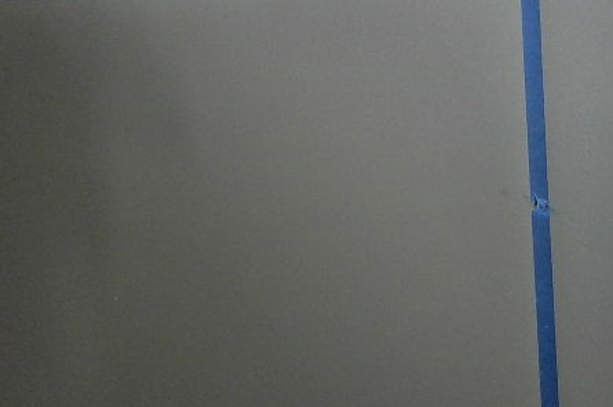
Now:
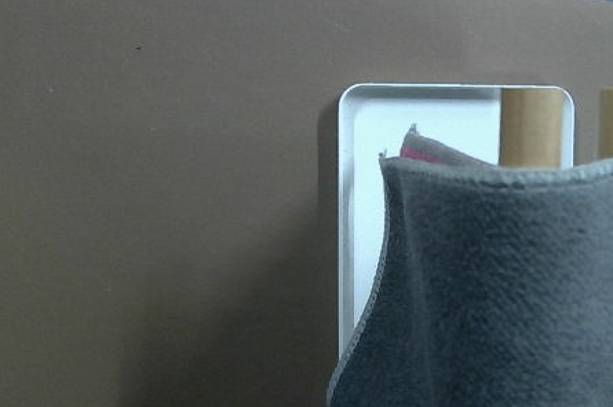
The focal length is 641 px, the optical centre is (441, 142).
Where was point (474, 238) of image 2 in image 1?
out of view
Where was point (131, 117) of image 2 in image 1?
out of view
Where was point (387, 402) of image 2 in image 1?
out of view
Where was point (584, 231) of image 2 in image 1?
out of view
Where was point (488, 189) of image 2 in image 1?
out of view
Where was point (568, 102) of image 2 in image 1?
out of view
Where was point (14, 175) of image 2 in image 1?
[605, 145]
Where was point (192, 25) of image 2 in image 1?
out of view
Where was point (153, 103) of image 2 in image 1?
out of view
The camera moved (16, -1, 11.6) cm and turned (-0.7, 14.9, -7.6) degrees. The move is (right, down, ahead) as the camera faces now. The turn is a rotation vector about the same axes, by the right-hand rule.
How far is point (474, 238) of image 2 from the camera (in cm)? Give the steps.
In image 1: out of view, so can't triangulate
Estimated depth ≈ 11.6 cm
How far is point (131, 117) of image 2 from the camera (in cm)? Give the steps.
In image 1: out of view, so can't triangulate
Estimated depth ≈ 25.5 cm
